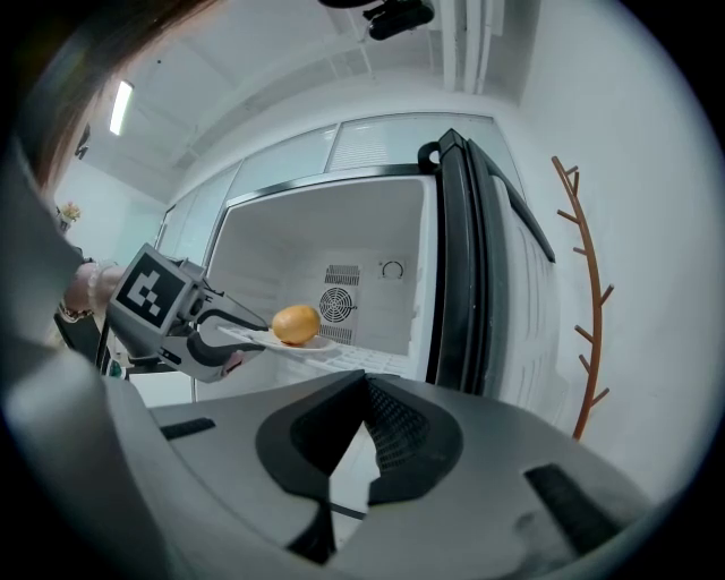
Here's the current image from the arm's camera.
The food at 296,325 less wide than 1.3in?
nope
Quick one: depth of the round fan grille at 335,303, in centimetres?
38.5cm
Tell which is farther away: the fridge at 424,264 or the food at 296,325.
the food
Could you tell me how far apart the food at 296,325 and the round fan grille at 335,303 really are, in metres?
0.161m
